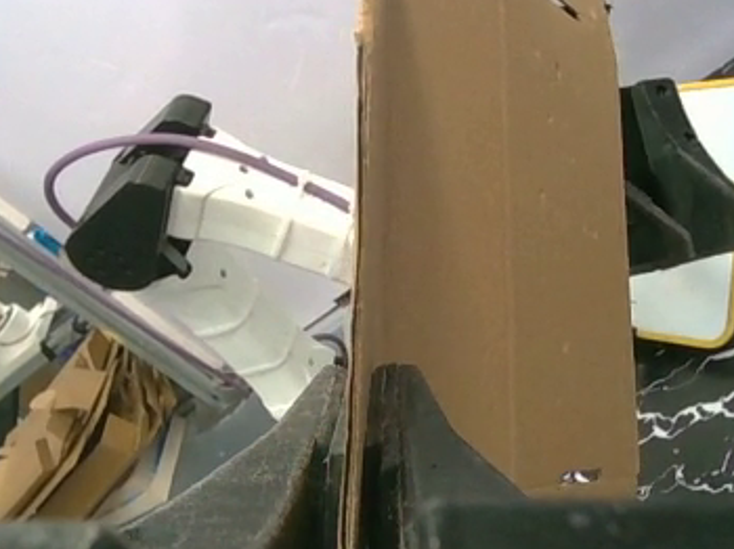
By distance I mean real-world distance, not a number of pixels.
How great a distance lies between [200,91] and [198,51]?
4.4 centimetres

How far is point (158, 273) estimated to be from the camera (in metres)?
0.586

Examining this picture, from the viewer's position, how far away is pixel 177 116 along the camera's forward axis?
21.86 inches

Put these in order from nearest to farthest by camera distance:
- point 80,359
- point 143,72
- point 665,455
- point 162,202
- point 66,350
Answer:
point 162,202 → point 665,455 → point 143,72 → point 80,359 → point 66,350

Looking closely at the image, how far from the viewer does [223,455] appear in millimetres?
1041

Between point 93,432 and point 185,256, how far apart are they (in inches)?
21.48

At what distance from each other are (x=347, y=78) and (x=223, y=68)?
13.1 centimetres

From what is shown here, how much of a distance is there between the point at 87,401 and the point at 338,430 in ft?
3.442

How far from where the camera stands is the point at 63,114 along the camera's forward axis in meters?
0.901

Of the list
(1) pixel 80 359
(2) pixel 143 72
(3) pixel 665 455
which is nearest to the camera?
(3) pixel 665 455

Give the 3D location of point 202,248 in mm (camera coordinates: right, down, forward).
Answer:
(-118, -19, 604)

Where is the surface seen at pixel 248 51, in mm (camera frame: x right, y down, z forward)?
(-123, -232, 869)

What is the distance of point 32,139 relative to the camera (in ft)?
3.003

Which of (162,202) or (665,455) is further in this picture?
(665,455)

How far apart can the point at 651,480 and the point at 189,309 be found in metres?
0.376

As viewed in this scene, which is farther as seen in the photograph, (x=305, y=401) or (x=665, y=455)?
(x=665, y=455)

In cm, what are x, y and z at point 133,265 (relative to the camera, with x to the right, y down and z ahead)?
(-15.9, -0.6, 57.4)

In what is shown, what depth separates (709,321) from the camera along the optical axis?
633 mm

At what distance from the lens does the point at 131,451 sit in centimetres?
103.7

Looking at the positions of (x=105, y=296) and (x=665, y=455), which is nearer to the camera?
(x=665, y=455)

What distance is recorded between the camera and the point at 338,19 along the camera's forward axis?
33.60 inches

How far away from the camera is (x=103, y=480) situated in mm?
1038

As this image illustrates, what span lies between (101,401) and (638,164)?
2.739 feet
